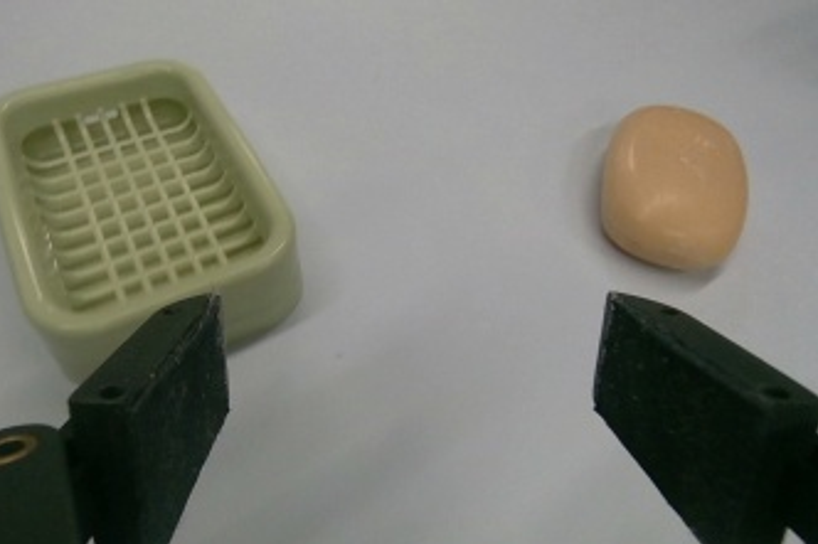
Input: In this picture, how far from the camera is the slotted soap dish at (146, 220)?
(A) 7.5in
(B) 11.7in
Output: A
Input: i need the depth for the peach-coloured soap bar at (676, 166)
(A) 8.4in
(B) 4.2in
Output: A
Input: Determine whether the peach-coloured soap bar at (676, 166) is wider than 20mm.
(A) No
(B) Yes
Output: B
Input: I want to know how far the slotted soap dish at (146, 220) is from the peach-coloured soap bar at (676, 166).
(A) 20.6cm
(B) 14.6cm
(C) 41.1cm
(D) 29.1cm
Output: A
